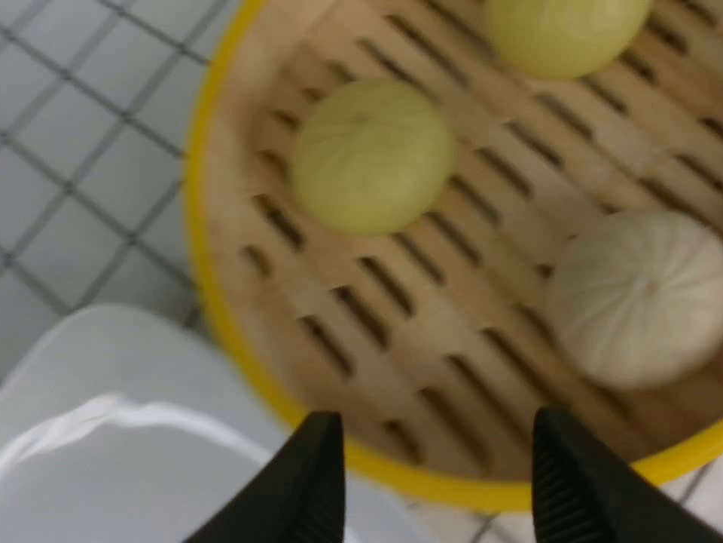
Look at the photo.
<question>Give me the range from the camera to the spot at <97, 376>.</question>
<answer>It's roughly 29.6 cm from the lens.</answer>
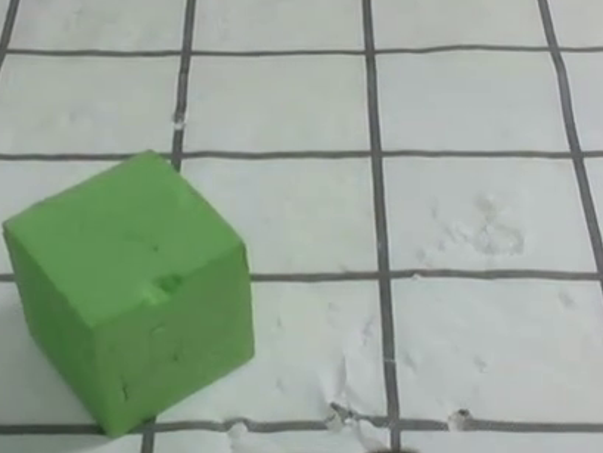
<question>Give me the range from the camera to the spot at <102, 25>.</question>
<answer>It's roughly 35.8 cm from the lens.</answer>
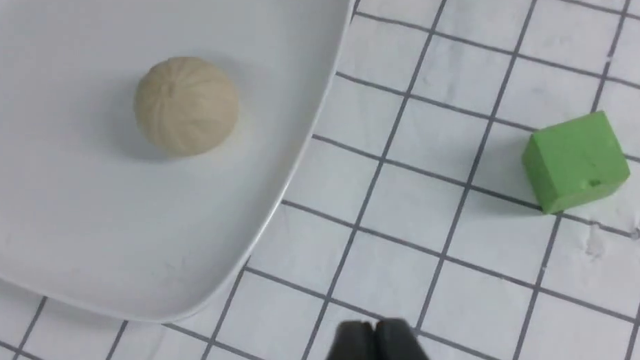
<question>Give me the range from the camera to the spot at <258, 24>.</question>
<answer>It's roughly 36.6 cm from the lens.</answer>
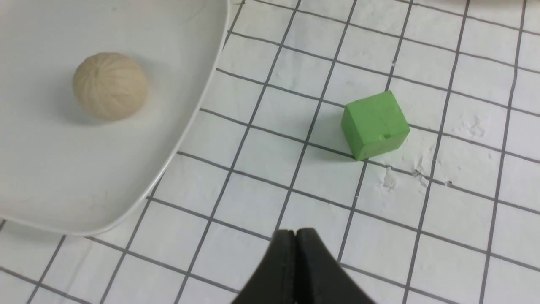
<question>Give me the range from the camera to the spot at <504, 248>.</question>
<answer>It's roughly 26.7 cm from the lens.</answer>
